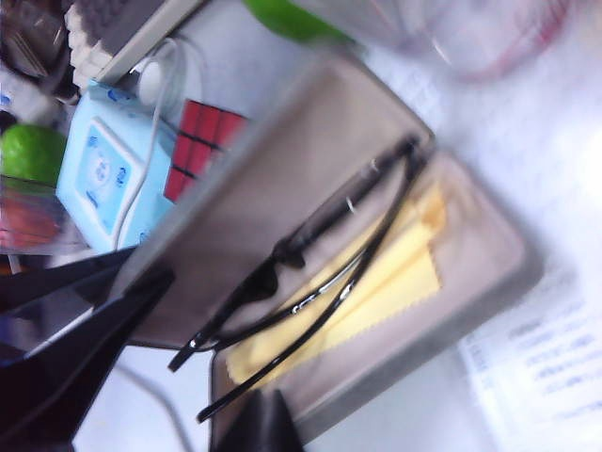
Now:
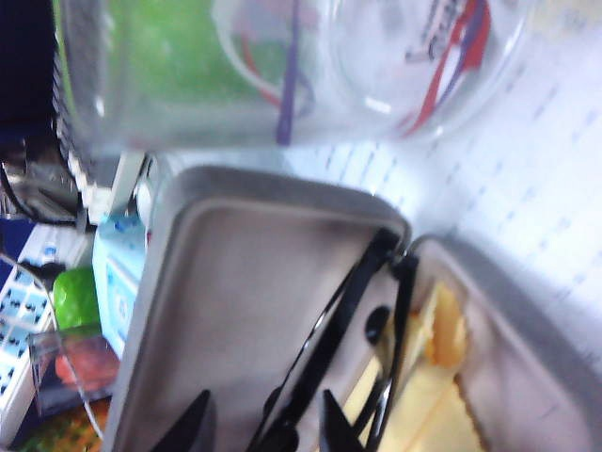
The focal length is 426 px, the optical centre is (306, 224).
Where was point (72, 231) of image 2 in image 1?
[34, 87]
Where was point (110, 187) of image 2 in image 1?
[114, 54]
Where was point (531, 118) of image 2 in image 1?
[558, 93]
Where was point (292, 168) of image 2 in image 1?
hidden
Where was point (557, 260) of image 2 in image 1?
[540, 191]
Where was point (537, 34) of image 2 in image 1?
[583, 39]
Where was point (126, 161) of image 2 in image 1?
[145, 32]
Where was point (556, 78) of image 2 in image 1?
[584, 71]
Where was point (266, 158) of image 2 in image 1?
hidden
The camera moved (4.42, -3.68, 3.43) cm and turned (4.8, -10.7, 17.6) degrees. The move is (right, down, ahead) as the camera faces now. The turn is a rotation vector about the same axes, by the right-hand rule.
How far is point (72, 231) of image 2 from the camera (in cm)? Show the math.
Match in image 1: (34, 87)
Lens distortion: small
Corrected for the turn = (34, 87) rotated by (-4.8, 10.7, -17.6) degrees = (118, 203)
Parallax in x = 118 - 72 = 46 px
Pixels from centre = 118 - 306 = -188 px
Depth = (focal length * move right - pixels from centre * move ahead) / parallax = (426 * 4.42 - (-188) * 3.43) / 46 = (1882.92 - (-644.84)) / 46 = 2527.76 / 46 = 55.0 cm
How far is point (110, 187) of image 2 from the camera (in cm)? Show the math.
Match in image 1: (114, 54)
Lens distortion: small
Corrected for the turn = (114, 54) rotated by (-4.8, 10.7, -17.6) degrees = (173, 152)
Parallax in x = 173 - 110 = 63 px
Pixels from centre = 173 - 306 = -133 px
Depth = (focal length * move right - pixels from centre * move ahead) / parallax = (426 * 4.42 - (-133) * 3.43) / 63 = (1882.92 - (-456.19)) / 63 = 2339.11 / 63 = 37.1 cm
